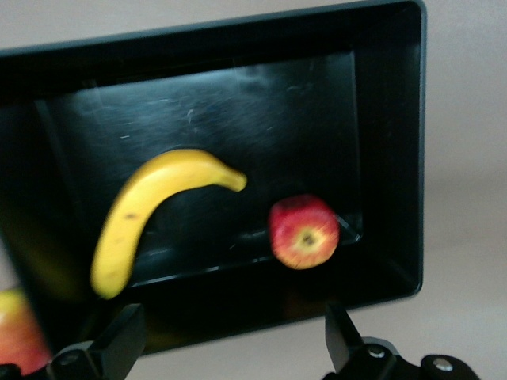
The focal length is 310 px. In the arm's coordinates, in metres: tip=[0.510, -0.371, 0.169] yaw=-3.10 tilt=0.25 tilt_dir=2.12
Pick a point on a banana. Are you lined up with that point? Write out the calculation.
Banana: at (178, 170)
Where the gripper would land: (226, 204)
Offset right in the image ~ -0.041 m
Offset up in the image ~ 0.046 m
Image right, in the arm's axes = (cos(yaw), sin(yaw)) = (cos(-3.10), sin(-3.10)) = (-0.999, -0.042)
Image up, in the arm's axes = (-sin(yaw), cos(yaw)) = (0.042, -0.999)
Move = offset right * image right + offset up * image up = -0.041 * (-0.999, -0.042) + 0.046 * (0.042, -0.999) = (0.043, -0.044) m
Goal = tip + move = (0.510, -0.371) + (0.043, -0.044) = (0.553, -0.415) m
Distance to move = sqrt(0.043**2 + (-0.044)**2) = 0.062 m
Lined up (within 0.02 m)? 0.062 >= 0.02, so no
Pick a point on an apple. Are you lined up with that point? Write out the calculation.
Apple: at (303, 223)
Where the gripper would land: (226, 204)
Offset right in the image ~ 0.070 m
Offset up in the image ~ -0.004 m
Image right, in the arm's axes = (cos(yaw), sin(yaw)) = (cos(-3.10), sin(-3.10)) = (-0.999, -0.042)
Image up, in the arm's axes = (-sin(yaw), cos(yaw)) = (0.042, -0.999)
Move = offset right * image right + offset up * image up = 0.070 * (-0.999, -0.042) + (-0.004) * (0.042, -0.999) = (-0.070, 0.001) m
Goal = tip + move = (0.510, -0.371) + (-0.070, 0.001) = (0.440, -0.370) m
Distance to move = sqrt((-0.070)**2 + 0.001**2) = 0.070 m
Lined up (within 0.02 m)? 0.070 >= 0.02, so no
